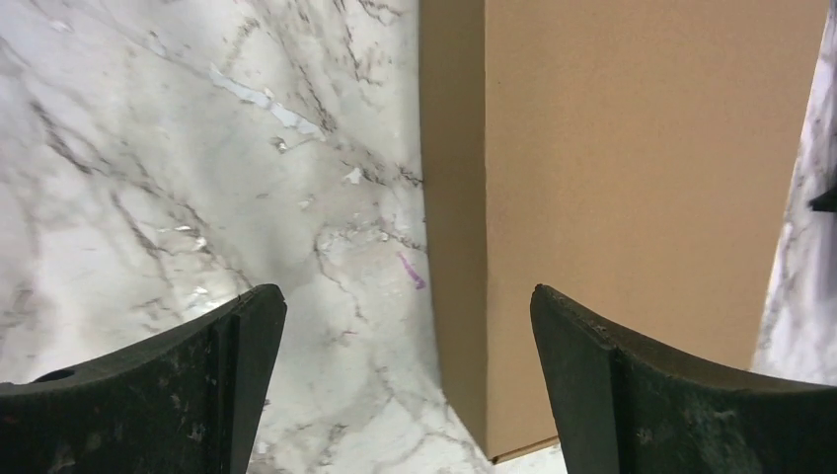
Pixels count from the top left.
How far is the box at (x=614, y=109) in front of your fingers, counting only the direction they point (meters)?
0.072 m.

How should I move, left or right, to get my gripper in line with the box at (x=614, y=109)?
Right.

